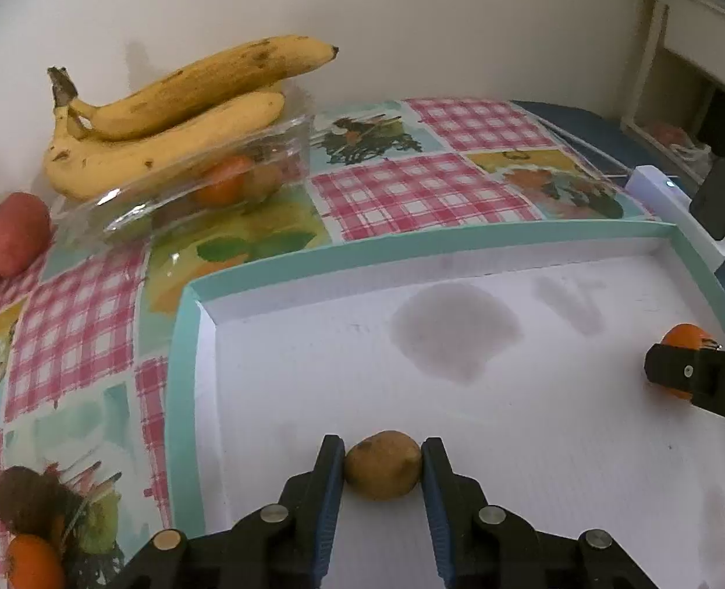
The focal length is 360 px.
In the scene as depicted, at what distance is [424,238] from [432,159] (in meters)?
0.142

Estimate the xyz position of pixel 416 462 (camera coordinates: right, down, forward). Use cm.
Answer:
(1.7, 5.3, 10.4)

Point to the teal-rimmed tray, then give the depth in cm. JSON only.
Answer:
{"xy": [185, 385], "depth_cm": 12.4}

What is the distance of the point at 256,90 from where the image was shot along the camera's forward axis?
8.35 inches

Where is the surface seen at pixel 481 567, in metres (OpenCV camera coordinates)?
(0.026, 0.058, 0.057)

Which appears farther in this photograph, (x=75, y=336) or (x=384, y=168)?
(x=384, y=168)

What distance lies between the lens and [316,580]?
0.191 ft

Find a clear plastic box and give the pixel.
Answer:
[209, 188]

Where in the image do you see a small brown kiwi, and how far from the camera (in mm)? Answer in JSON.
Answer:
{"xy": [384, 465], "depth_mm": 102}

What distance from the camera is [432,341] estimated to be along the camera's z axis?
0.152m

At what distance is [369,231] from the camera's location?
19.7 cm

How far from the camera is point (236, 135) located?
0.192 m

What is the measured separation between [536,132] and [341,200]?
0.235 m

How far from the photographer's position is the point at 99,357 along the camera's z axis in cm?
15.4

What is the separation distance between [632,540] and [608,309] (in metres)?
0.122

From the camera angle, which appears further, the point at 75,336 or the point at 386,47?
the point at 386,47

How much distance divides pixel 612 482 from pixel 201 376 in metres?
0.182

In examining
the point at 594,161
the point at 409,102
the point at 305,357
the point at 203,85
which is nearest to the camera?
the point at 305,357

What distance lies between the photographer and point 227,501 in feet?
0.369

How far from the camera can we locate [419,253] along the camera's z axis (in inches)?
6.30
